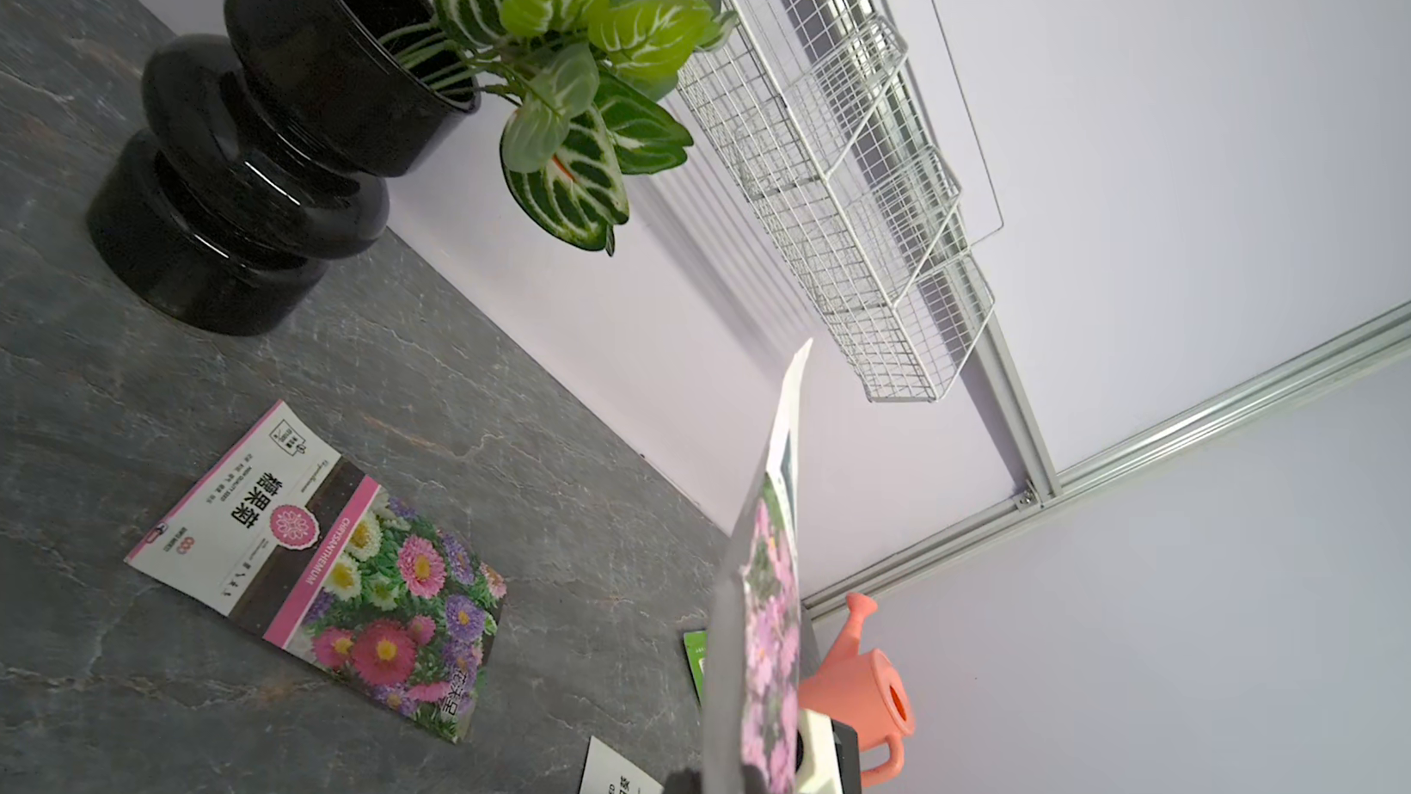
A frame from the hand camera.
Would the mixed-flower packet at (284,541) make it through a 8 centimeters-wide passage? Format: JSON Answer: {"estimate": false}
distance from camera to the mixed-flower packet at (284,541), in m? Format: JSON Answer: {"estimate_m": 0.292}
